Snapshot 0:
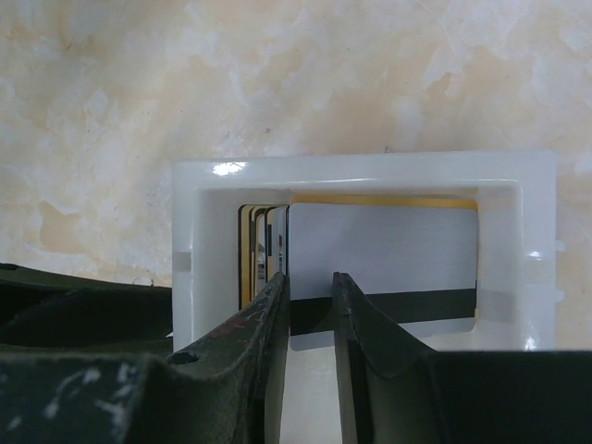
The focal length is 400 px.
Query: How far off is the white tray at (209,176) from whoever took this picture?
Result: about 13.7 centimeters
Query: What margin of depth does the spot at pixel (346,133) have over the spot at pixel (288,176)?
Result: about 7.0 centimeters
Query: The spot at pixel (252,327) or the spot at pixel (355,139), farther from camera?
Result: the spot at pixel (355,139)
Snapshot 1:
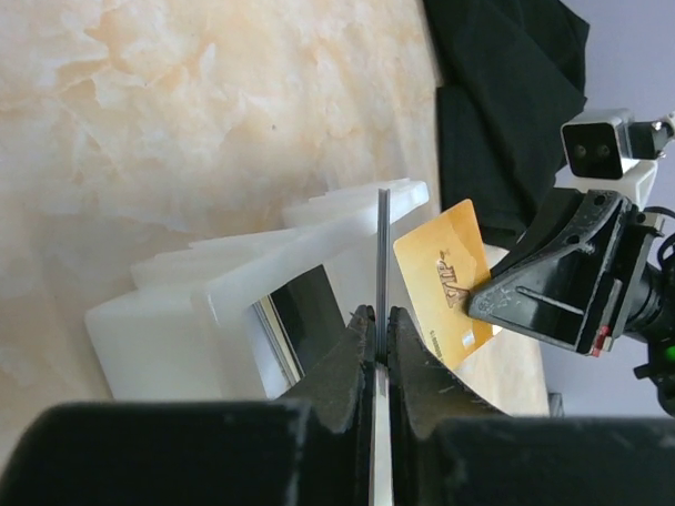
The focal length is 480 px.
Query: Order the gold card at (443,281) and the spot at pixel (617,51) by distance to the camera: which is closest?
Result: the gold card at (443,281)
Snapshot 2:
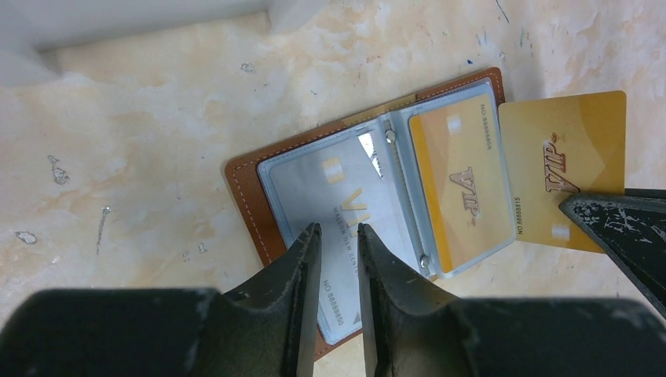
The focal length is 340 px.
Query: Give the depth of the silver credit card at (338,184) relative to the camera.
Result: about 15.6 centimeters
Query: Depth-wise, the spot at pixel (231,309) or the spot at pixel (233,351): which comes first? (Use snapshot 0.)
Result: the spot at pixel (233,351)
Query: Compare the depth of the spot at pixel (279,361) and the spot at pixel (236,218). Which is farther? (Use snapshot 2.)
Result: the spot at pixel (236,218)
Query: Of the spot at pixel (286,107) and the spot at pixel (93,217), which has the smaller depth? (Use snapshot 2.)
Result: the spot at pixel (93,217)
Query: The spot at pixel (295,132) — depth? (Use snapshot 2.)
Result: about 15.3 centimeters
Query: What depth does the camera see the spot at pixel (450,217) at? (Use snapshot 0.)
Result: about 16.0 centimeters
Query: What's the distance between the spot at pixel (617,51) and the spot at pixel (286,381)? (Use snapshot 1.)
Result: about 63.5 centimeters
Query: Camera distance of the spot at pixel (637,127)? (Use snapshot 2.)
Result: about 26.5 centimeters
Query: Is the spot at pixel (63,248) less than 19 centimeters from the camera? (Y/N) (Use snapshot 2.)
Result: Y
